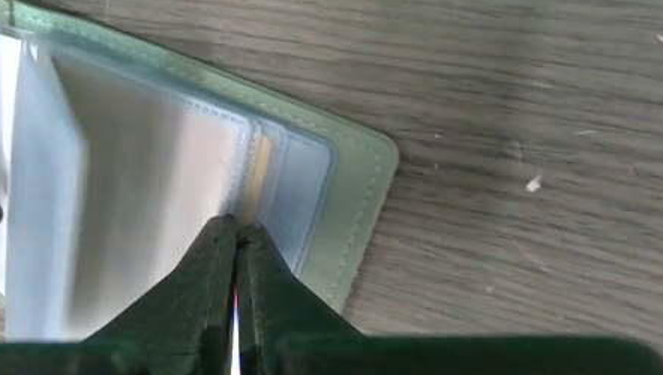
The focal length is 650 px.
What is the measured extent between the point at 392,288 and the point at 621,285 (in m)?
0.046

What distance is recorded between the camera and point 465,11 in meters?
0.123

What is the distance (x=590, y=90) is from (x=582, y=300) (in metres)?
0.043

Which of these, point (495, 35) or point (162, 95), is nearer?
point (495, 35)

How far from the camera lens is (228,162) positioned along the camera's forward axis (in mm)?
151

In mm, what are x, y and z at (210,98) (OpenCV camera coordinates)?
(-28, -21, 148)

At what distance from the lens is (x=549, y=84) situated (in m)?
0.123

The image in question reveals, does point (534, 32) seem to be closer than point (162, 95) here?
Yes

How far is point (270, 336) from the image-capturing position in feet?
0.268

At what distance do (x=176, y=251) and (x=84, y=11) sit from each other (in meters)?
0.065

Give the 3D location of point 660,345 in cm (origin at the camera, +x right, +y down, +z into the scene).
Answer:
(6.2, 3.0, 13.4)

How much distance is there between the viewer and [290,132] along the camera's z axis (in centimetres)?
14.5

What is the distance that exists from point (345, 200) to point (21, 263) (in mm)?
100

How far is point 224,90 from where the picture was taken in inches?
5.77

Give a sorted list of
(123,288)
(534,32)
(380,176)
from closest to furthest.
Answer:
1. (534,32)
2. (380,176)
3. (123,288)

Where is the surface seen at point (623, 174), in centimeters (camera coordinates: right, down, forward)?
(5.2, -0.2, 12.4)

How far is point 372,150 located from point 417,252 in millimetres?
25

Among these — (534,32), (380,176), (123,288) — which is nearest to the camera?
(534,32)

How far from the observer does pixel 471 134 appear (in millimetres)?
131

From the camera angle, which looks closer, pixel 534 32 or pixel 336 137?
pixel 534 32

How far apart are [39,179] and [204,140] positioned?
0.050m

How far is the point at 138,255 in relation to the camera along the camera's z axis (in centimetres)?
17.2

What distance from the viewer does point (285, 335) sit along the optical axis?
0.274ft
